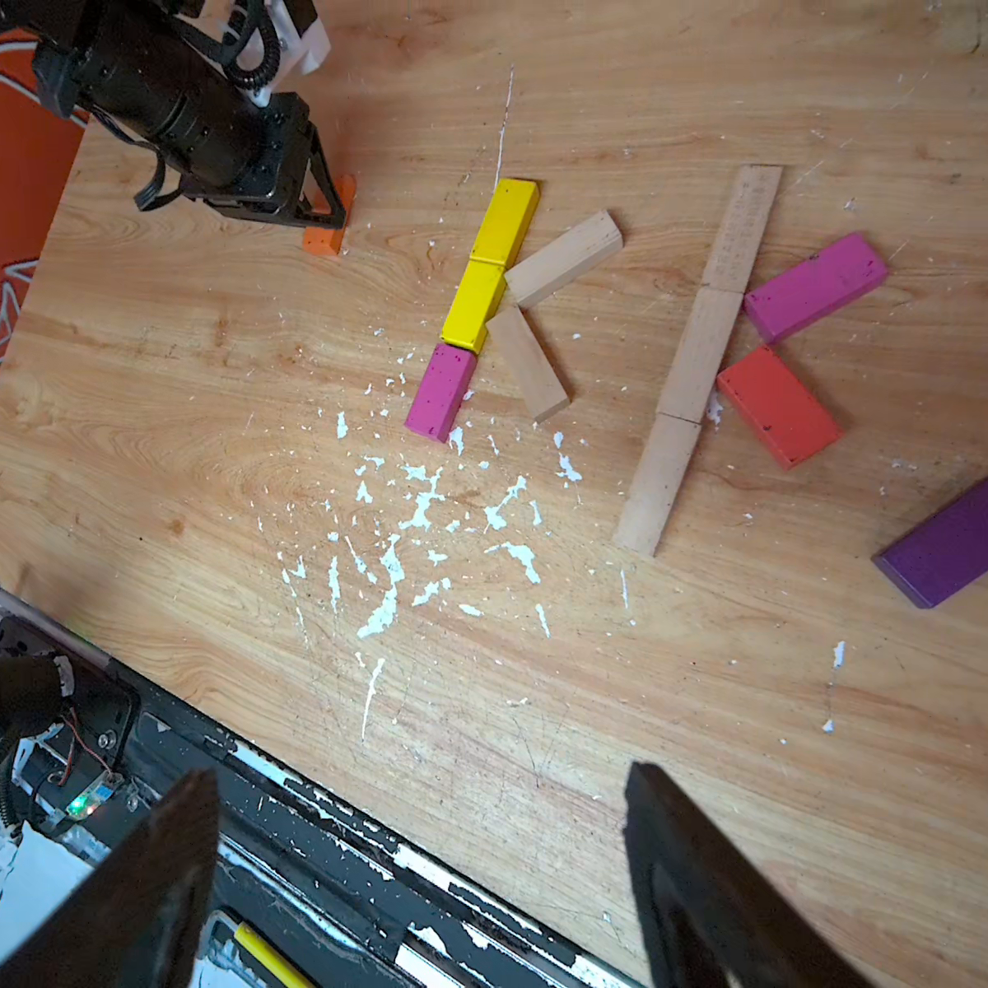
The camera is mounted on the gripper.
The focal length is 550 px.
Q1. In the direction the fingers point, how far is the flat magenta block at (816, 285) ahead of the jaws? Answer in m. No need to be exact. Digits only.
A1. 0.26

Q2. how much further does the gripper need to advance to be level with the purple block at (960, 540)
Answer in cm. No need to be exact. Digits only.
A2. 16

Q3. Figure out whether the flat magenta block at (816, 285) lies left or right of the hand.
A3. right

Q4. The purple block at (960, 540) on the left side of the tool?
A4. No

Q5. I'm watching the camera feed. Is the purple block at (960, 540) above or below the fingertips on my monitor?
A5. Above

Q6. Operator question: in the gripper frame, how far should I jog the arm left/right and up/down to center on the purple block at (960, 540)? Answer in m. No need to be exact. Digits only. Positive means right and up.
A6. (0.25, -0.05)

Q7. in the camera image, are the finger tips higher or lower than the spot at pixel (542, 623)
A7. Lower

